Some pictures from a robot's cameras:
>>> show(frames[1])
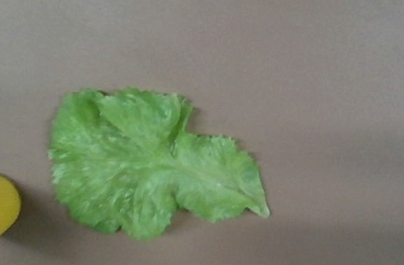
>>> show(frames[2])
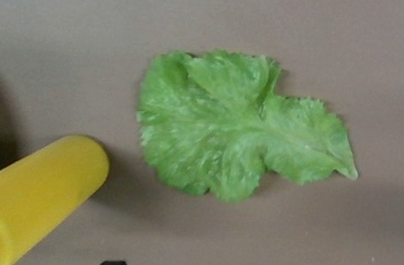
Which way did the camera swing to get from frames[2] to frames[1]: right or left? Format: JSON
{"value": "right"}
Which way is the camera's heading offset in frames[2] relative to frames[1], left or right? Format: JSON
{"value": "left"}
